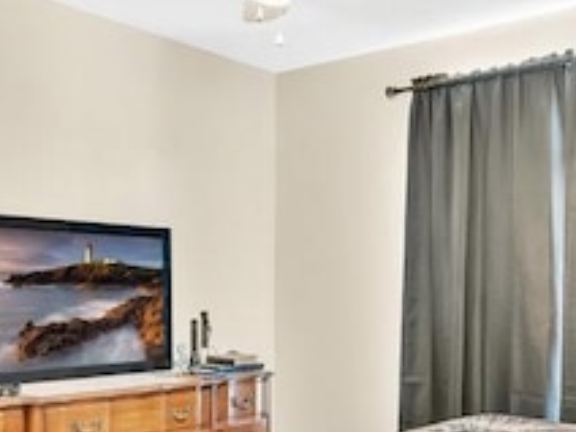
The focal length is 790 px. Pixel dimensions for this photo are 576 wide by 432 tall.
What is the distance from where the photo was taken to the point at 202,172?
4.39 m

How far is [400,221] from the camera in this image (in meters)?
4.22

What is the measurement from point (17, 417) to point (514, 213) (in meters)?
2.34

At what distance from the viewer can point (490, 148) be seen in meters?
3.81

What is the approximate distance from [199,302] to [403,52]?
173cm

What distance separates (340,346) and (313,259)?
0.53 meters

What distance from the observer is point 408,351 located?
397 cm

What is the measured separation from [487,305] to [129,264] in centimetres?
175

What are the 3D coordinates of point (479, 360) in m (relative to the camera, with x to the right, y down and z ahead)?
(0.94, 0.71, 3.74)

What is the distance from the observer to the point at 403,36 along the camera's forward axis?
4143 mm

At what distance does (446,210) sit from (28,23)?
2.12 m

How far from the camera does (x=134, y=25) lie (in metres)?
4.08

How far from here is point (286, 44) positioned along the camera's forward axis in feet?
14.2

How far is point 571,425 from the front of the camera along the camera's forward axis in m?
3.09

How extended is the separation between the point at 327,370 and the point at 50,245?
1.70 metres

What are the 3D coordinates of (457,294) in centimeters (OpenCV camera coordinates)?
(85, 39, 382)

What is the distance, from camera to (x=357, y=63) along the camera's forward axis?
4458mm

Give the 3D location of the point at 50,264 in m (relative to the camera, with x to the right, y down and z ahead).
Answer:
(-1.04, 0.23, 3.58)

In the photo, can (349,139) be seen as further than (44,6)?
Yes

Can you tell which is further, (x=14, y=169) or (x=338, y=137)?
(x=338, y=137)

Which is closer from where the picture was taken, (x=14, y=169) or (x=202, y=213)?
(x=14, y=169)
